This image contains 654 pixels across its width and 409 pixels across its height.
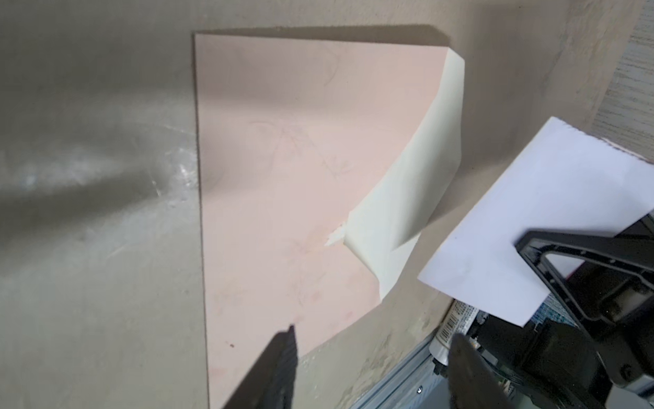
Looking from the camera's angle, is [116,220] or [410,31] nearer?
[116,220]

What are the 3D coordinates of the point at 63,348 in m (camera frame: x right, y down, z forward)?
(-0.076, 0.038, 0.121)

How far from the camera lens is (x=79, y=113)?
0.300 ft

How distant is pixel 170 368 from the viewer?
0.15 m

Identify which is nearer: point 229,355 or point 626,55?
point 229,355

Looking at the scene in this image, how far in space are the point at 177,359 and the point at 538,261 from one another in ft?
0.62

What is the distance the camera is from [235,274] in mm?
151

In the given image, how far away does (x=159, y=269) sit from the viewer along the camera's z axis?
0.420 ft

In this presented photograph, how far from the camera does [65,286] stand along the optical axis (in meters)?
0.11

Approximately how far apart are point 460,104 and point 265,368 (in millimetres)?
179

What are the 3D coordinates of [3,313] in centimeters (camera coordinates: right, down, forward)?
(-8.1, 2.5, 10.6)

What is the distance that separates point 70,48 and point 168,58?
2.0 cm

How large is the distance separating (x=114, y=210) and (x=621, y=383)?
0.868ft

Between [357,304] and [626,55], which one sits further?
[626,55]

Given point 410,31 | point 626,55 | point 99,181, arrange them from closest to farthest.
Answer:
point 99,181
point 410,31
point 626,55

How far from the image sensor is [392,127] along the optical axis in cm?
17.2

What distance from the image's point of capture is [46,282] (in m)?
0.11

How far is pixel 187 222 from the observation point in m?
0.13

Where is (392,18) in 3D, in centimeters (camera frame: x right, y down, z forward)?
(2.8, -7.4, 13.7)

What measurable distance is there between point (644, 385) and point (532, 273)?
7.6 centimetres

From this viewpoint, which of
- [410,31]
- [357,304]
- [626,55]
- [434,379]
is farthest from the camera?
[626,55]

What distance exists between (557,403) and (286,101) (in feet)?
1.37

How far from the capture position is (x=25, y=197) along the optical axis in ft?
0.31
